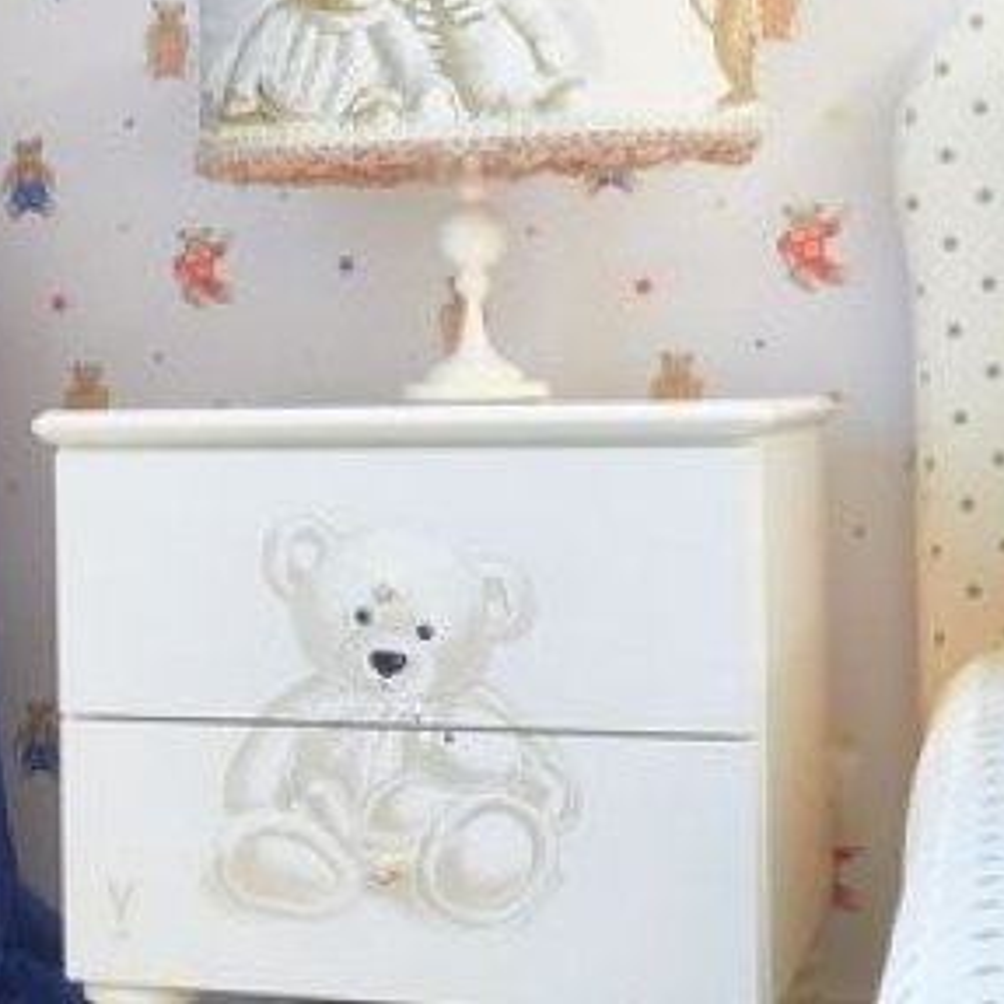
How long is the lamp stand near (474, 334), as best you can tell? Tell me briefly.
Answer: Maybe 15 cm.
